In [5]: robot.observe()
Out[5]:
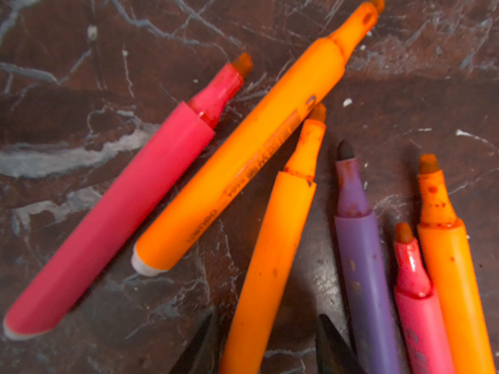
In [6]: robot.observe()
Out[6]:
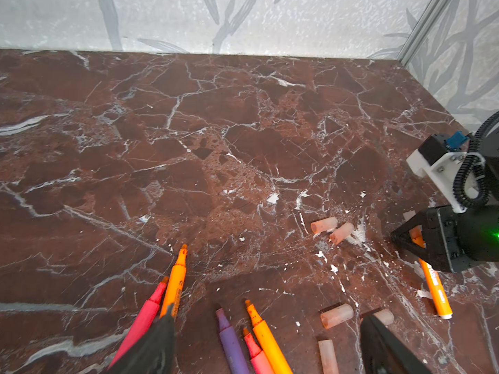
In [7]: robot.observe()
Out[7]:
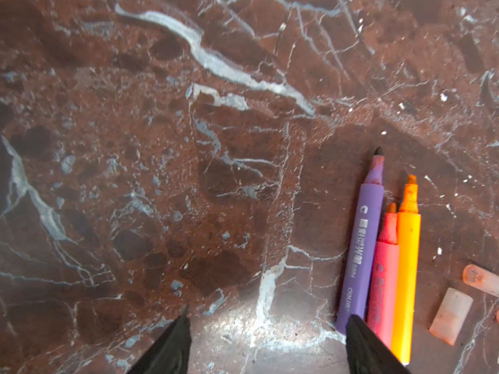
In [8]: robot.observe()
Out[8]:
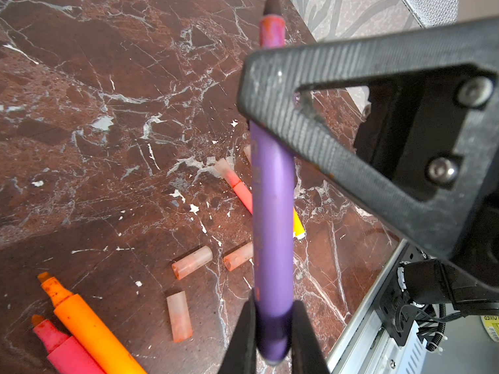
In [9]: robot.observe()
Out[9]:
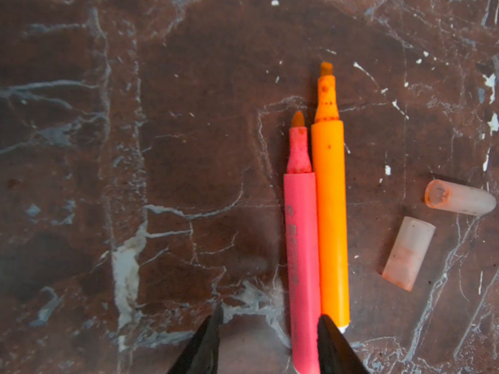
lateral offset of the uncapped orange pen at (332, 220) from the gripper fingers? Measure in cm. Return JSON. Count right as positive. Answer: {"right_cm": 3.2}
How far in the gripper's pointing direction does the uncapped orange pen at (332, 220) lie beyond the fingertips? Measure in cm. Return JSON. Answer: {"value_cm": 3.2}
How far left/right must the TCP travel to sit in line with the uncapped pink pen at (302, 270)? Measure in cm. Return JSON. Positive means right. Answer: {"right_cm": 1.7}
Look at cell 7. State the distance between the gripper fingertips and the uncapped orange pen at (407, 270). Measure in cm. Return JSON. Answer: {"value_cm": 11.6}
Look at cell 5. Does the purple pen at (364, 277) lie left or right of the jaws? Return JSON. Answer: {"value": "right"}
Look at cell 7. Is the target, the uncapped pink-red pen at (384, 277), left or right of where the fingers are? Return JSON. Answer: {"value": "right"}
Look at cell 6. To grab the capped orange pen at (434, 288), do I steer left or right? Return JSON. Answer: {"value": "right"}
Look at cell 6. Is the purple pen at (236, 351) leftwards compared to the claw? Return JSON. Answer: {"value": true}
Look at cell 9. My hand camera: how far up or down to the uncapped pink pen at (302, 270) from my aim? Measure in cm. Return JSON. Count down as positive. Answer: {"down_cm": -1.0}
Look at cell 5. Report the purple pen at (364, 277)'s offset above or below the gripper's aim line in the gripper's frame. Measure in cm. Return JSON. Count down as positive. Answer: {"down_cm": -2.5}
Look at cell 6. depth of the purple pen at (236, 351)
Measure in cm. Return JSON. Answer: {"value_cm": 22.6}
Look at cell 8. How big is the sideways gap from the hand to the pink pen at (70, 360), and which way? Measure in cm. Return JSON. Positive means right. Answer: {"right_cm": -13.7}
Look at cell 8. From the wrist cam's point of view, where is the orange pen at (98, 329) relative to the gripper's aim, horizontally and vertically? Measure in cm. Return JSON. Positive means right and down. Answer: {"right_cm": -12.9, "down_cm": 7.2}
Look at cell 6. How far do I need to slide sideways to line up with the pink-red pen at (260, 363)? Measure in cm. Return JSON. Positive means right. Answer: {"right_cm": -0.5}
